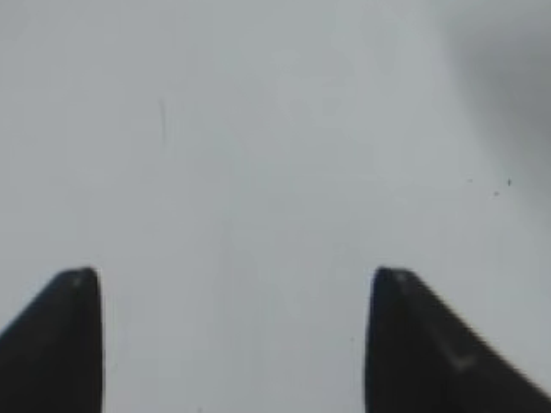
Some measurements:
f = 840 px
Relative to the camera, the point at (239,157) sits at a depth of 46.0 cm.
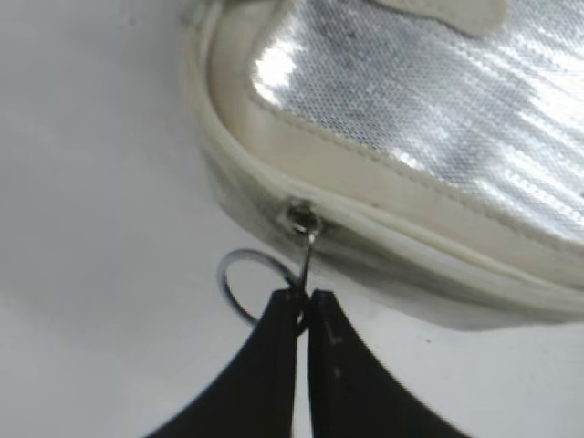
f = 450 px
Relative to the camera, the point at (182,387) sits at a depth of 22.3 cm.
